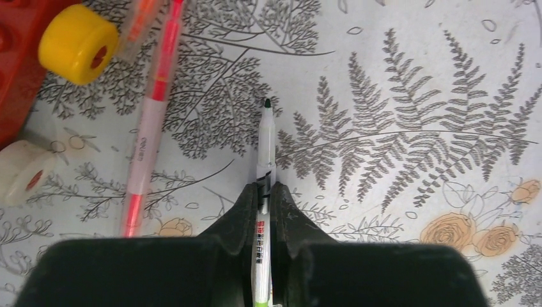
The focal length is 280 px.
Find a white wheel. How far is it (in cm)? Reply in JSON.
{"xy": [27, 161], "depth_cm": 11.2}
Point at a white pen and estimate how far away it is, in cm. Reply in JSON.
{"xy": [266, 167], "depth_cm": 13.9}
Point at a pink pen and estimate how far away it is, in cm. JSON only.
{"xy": [164, 55], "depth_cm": 11.3}
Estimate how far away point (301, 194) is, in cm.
15.5
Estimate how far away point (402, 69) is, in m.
0.135
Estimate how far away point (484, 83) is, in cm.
14.3
